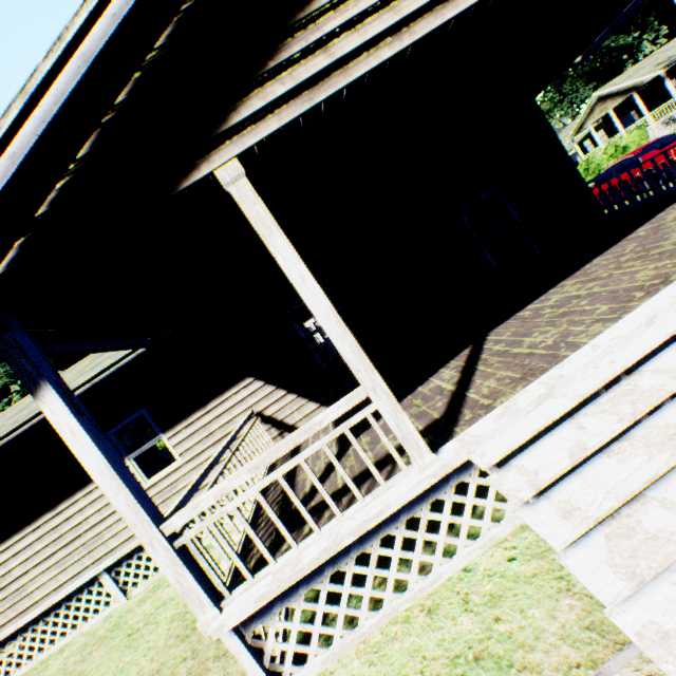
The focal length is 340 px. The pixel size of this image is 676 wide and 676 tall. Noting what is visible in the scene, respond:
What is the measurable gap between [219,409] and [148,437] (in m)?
12.5

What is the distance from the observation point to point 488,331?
6.21 metres

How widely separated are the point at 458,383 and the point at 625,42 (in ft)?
250

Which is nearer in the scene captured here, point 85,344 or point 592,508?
point 592,508

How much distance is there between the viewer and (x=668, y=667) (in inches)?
72.7

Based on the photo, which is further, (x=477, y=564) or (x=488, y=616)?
(x=477, y=564)

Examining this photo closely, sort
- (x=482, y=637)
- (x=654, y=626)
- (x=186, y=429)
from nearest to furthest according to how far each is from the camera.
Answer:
(x=654, y=626) → (x=482, y=637) → (x=186, y=429)

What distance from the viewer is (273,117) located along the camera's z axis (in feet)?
10.2

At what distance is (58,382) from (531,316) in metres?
6.29

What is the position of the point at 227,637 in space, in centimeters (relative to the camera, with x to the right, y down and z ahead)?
(-104, 282, 319)

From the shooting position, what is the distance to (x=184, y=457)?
8016 mm

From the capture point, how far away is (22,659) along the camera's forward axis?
7.95 metres

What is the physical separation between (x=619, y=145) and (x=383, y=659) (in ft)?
112

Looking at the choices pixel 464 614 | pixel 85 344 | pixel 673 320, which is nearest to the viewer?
pixel 464 614

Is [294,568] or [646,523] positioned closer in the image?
[646,523]

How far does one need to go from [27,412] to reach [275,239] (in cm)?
818

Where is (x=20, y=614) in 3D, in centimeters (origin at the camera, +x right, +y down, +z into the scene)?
(-736, 640, 784)

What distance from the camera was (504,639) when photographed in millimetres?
2607

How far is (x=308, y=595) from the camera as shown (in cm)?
438

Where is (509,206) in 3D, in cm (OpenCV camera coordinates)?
(428, -328, 842)

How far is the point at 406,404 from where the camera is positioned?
5.43 metres

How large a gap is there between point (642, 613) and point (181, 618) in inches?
262

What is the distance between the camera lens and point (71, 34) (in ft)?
7.94
